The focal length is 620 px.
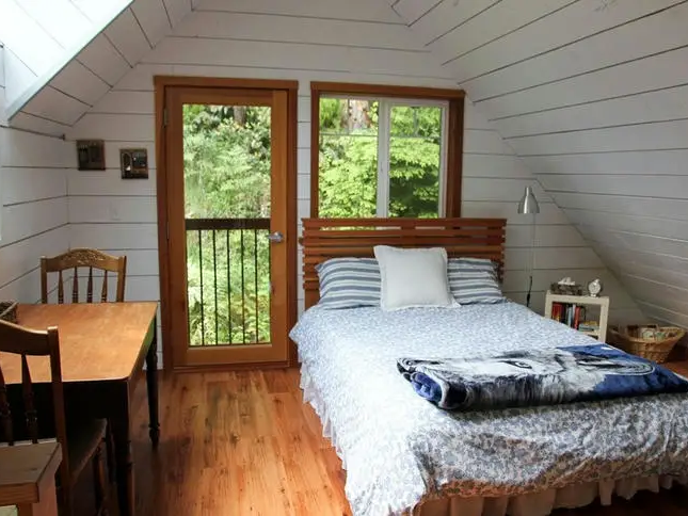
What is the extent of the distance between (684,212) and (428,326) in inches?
57.9

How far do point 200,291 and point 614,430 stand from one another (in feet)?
8.60

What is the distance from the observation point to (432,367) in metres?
2.34

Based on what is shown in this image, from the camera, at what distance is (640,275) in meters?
4.19

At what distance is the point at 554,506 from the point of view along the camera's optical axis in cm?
235

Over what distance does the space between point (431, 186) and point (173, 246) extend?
1.74m

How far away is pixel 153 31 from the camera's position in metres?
3.36

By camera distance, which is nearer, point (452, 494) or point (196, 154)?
point (452, 494)

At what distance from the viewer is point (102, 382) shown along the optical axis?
179 cm

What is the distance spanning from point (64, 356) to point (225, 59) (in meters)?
2.29

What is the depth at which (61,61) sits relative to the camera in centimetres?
264

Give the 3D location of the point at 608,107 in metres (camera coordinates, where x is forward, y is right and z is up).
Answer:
(2.95, 1.27, 0.73)

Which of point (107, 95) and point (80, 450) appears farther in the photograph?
point (107, 95)

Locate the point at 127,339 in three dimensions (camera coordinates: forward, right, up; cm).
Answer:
(219, -76, -29)

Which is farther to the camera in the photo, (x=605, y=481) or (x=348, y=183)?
(x=348, y=183)

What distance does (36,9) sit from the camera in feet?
8.36

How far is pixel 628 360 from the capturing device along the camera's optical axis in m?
2.52

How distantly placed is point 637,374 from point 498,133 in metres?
2.20

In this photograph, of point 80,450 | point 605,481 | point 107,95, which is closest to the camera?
point 80,450

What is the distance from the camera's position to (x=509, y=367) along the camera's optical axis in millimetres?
2348

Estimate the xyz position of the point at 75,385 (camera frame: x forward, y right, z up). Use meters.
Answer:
(1.77, -0.76, -0.36)

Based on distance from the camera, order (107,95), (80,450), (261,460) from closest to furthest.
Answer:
(80,450)
(261,460)
(107,95)

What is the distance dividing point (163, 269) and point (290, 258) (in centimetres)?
78
